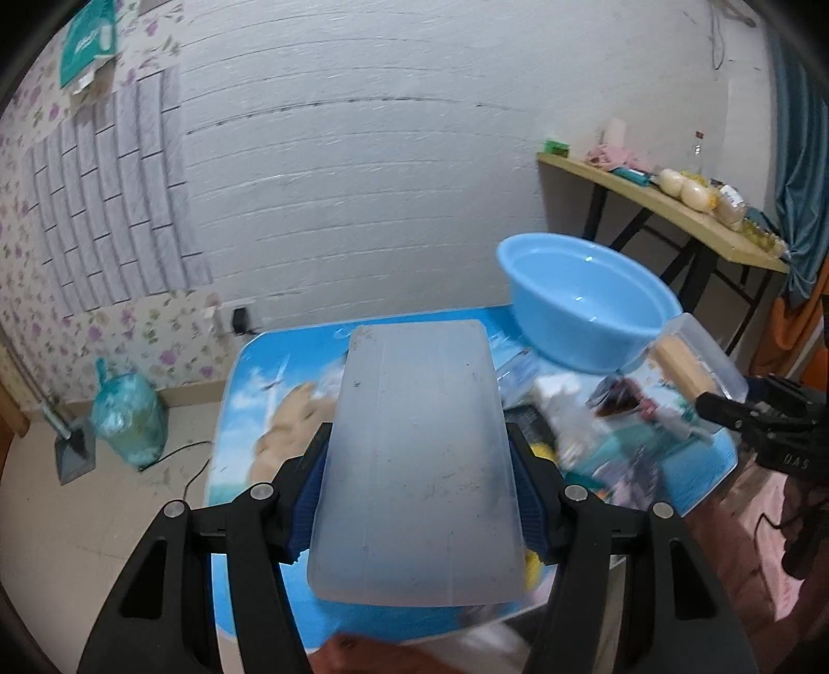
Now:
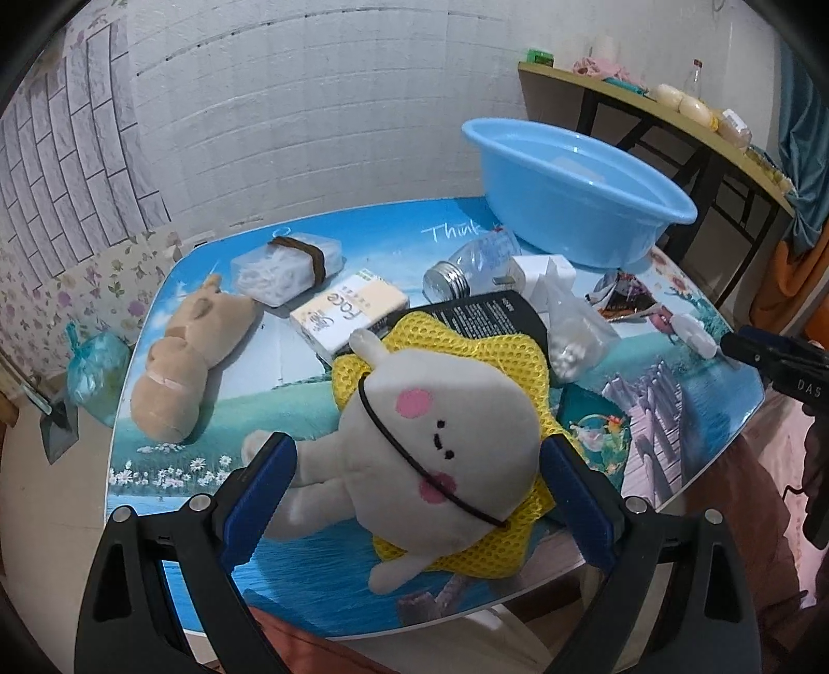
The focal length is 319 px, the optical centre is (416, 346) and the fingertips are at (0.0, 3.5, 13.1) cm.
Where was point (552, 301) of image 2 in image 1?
[561, 413]
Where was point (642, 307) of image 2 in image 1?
[630, 407]
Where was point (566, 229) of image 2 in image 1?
[573, 345]
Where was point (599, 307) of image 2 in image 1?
[596, 409]
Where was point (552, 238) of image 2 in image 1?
[561, 349]
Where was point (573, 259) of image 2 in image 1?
[578, 366]
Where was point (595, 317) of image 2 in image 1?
[591, 420]
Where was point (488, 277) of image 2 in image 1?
[517, 393]
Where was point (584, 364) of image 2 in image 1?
[581, 457]
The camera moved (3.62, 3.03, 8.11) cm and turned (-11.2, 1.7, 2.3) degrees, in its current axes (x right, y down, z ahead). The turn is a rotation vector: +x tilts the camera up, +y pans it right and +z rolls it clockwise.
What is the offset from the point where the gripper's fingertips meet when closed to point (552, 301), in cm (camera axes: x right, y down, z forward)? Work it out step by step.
In image 1: (561, 413)
Lens distortion: too large to triangulate
Estimated depth ≈ 17.1 cm
Right of the camera ≈ 7.9 cm
Down from the camera ≈ -2.6 cm
Offset = (right, down, depth) − fingertips = (7.9, -2.6, 17.1) − (0.0, 3.5, 13.1) = (7.9, -6.1, 4.0) cm
Is that point where the fingertips would close? no
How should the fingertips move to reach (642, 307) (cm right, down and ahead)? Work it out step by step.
In image 1: (630, 407)
Lens distortion: too large to triangulate
Estimated depth ≈ 20.3 cm
Right of the camera ≈ 17.8 cm
Down from the camera ≈ -3.1 cm
Offset = (right, down, depth) − fingertips = (17.8, -3.1, 20.3) − (0.0, 3.5, 13.1) = (17.8, -6.6, 7.2) cm
Is that point where the fingertips would close? no
